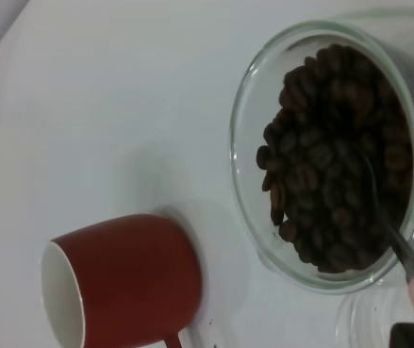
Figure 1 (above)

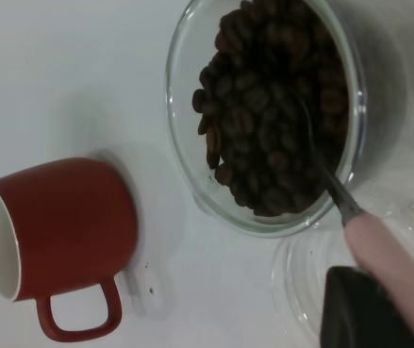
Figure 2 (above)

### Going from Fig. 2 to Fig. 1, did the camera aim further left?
yes

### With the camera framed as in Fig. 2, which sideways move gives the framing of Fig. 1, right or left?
left

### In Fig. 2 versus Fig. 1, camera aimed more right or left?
right

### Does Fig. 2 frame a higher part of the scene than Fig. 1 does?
no

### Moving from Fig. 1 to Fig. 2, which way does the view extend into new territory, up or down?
down

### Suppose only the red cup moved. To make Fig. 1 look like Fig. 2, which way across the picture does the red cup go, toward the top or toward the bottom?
toward the top

